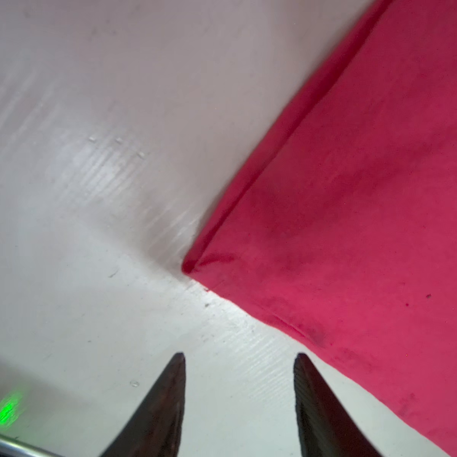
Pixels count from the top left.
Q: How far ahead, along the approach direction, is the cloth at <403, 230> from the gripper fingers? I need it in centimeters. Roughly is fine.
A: Approximately 4 centimeters
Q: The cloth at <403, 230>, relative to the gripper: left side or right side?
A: Right
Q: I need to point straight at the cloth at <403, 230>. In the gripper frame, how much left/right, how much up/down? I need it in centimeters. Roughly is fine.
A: 8 centimeters right and 3 centimeters up
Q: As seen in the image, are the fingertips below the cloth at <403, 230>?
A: Yes
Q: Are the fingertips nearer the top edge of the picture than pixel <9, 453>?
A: Yes
